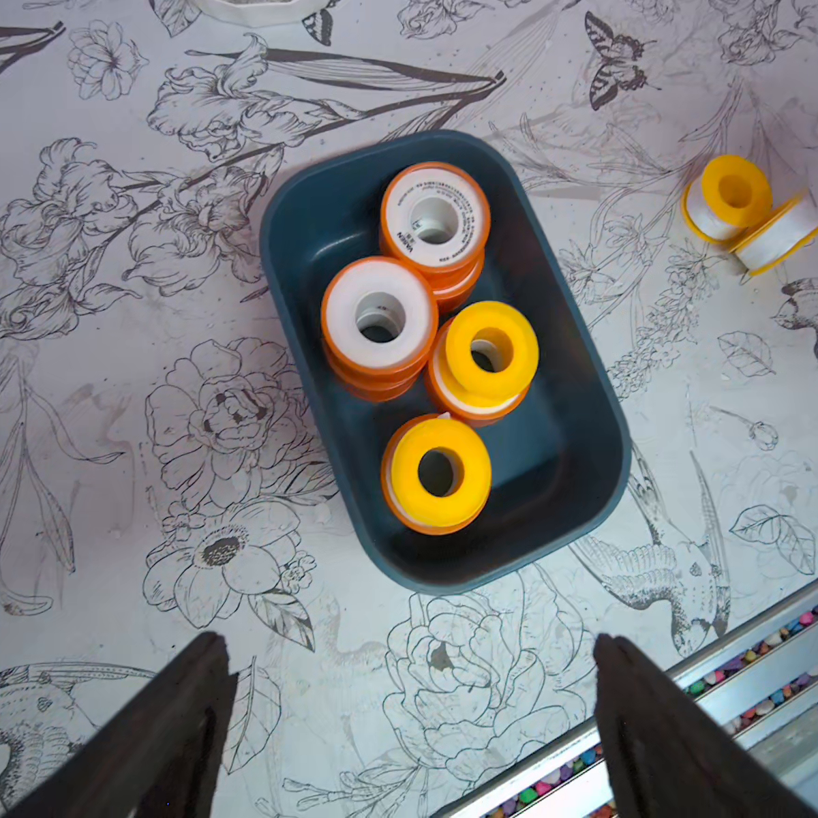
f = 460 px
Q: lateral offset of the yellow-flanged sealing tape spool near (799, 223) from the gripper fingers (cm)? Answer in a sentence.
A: The left-right offset of the yellow-flanged sealing tape spool near (799, 223) with respect to the end effector is 26.2 centimetres right.
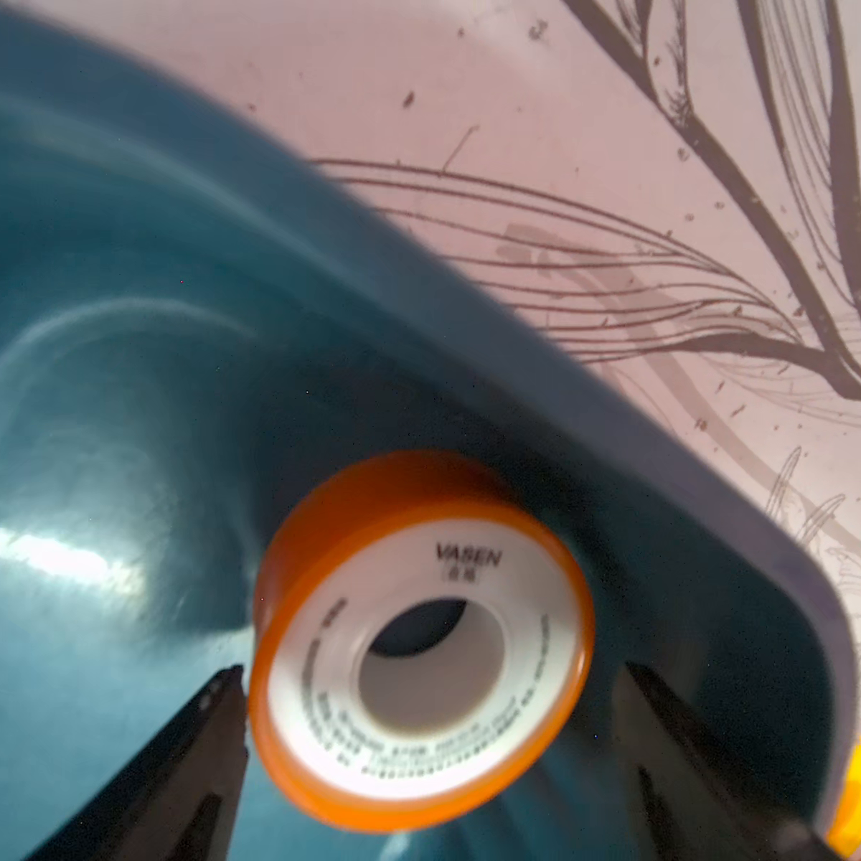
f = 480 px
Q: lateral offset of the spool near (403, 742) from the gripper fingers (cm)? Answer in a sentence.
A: The left-right offset of the spool near (403, 742) with respect to the end effector is 0.6 centimetres left.
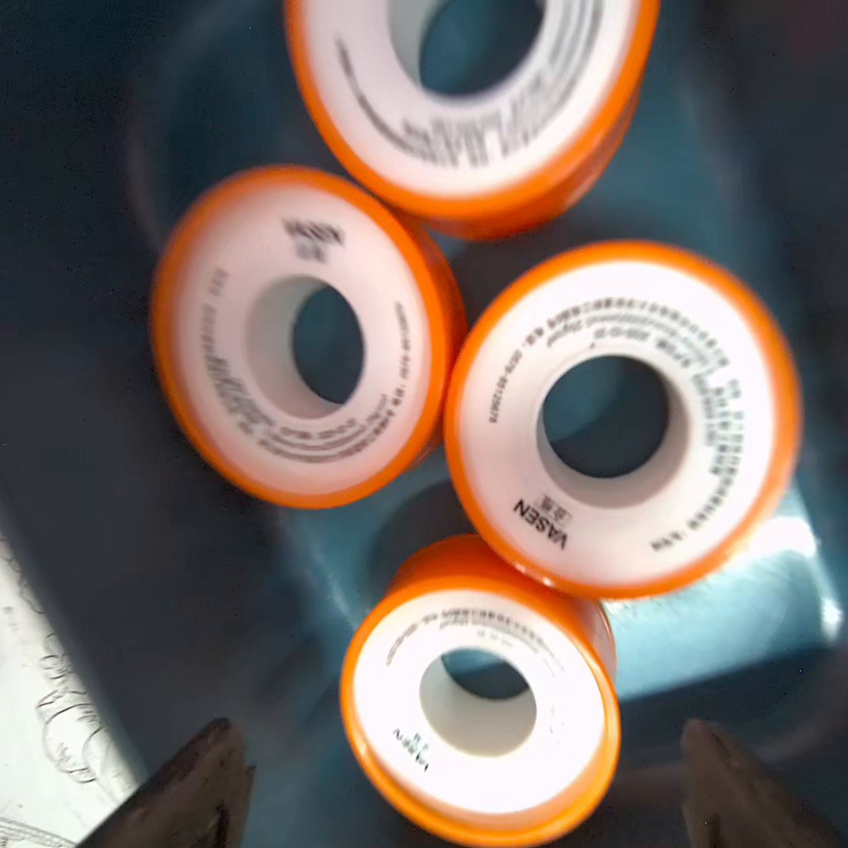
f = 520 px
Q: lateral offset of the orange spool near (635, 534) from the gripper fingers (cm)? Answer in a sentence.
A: The left-right offset of the orange spool near (635, 534) with respect to the end effector is 3.6 centimetres right.
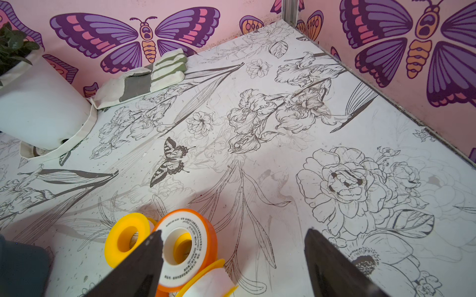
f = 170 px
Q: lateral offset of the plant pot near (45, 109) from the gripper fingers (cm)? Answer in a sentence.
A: The left-right offset of the plant pot near (45, 109) with respect to the end effector is 35.3 centimetres left.
